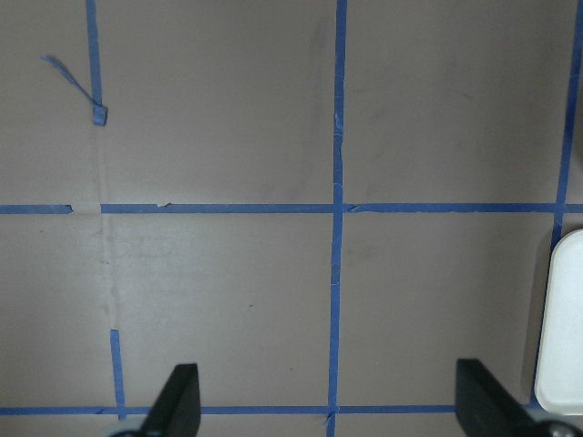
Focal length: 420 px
In image terms, is the tray seen at column 563, row 328 left of the end effector? Write 1 for yes and 0 for no. -> 0
How far does the TCP still need to travel forward to reach the level of the tray seen at column 563, row 328? -> 31 cm in the pointing direction.
